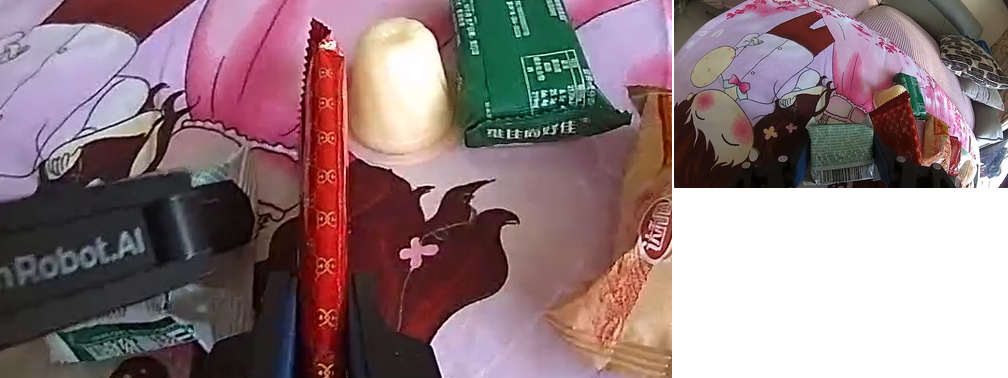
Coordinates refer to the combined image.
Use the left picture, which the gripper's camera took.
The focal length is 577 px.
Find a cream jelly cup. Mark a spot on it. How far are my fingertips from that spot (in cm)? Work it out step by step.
Where the fingertips would meet: pixel (317, 297), depth ≈ 12.9 cm
Cream jelly cup: pixel (398, 86), depth ≈ 17.8 cm
Ahead = object depth − fingertip depth = 17.8 − 12.9 = 4.9 cm
Right of the fingertips ≈ 2.6 cm
Down from the fingertips ≈ -5.3 cm
Total distance = √(ahead² + right² + down²) = √(4.9² + 2.6² + (-5.3)²) = 7.7 cm
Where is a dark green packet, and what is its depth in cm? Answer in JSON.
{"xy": [529, 57], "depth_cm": 17.6}
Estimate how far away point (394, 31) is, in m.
0.181
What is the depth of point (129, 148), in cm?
21.3
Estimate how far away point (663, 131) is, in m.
0.144
